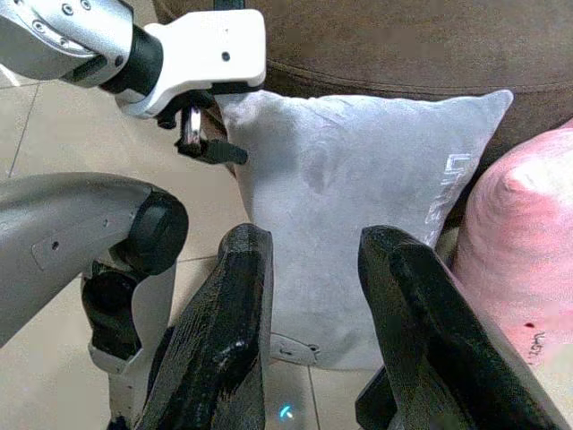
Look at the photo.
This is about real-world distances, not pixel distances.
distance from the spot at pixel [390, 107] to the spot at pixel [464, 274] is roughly 249 millimeters
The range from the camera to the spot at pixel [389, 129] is 327 millimeters.
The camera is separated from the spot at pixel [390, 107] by 320 millimeters.
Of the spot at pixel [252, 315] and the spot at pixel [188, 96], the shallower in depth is the spot at pixel [252, 315].
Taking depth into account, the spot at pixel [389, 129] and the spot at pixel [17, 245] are 302 millimeters apart.
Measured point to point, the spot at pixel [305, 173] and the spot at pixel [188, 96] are 151 millimeters apart.
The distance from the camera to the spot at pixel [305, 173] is 361 millimeters.
